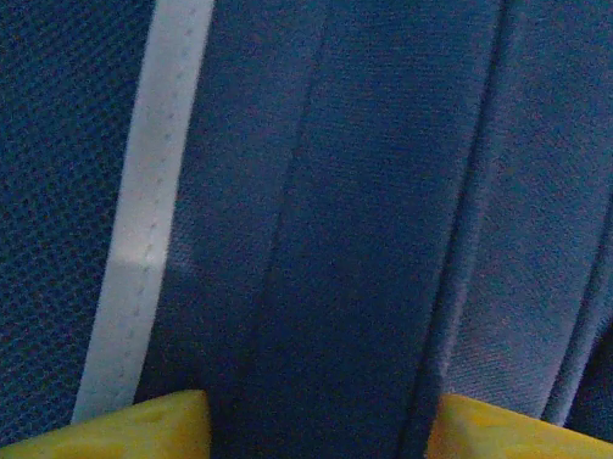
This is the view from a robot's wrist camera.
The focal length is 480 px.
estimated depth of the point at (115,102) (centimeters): 8.1
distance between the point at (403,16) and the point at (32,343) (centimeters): 9.2
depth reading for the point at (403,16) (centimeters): 9.5
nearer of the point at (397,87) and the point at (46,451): point at (46,451)
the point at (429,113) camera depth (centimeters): 9.4
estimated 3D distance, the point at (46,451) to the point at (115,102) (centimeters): 5.5
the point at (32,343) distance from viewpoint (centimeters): 8.0
